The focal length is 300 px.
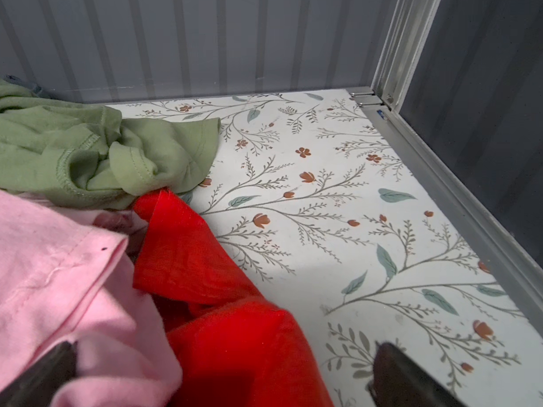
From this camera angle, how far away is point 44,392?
6.9 cm

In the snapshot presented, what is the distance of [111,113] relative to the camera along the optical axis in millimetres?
277

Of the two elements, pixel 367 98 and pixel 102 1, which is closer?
pixel 102 1

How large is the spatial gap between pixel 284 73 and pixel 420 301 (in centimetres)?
35.2

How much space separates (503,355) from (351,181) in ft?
0.530

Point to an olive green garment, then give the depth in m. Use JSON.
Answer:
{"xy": [1, 145], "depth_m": 0.178}

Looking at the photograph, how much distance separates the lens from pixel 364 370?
197mm

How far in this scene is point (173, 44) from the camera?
1.304 ft

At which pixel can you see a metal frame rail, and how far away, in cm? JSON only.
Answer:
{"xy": [505, 251], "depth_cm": 29.9}

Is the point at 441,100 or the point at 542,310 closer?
the point at 542,310

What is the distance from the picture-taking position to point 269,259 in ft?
0.797

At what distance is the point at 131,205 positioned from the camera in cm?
21.8

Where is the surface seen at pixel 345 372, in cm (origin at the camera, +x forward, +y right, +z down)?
(19.5, 4.3, 9.5)

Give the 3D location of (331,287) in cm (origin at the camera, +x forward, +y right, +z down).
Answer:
(23.3, 4.1, 5.7)

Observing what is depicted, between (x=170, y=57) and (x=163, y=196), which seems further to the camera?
(x=170, y=57)

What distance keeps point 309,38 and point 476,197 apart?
285 millimetres

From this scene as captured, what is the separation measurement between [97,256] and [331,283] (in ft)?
0.554

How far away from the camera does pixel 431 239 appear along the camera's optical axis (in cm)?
27.2

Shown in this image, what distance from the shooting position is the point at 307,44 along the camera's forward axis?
43.8 centimetres
